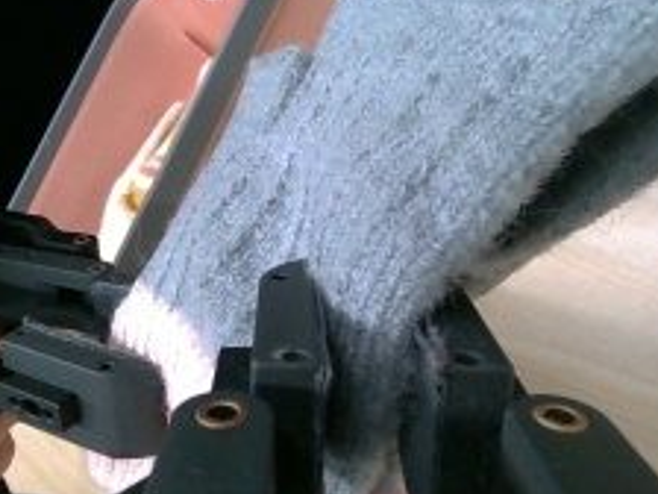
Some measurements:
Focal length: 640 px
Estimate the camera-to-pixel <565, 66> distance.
Around 80 millimetres

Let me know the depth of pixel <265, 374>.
Around 72 millimetres

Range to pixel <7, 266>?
Around 187 millimetres

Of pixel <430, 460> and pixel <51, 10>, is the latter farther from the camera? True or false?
True

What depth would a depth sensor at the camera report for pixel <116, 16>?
Around 440 millimetres

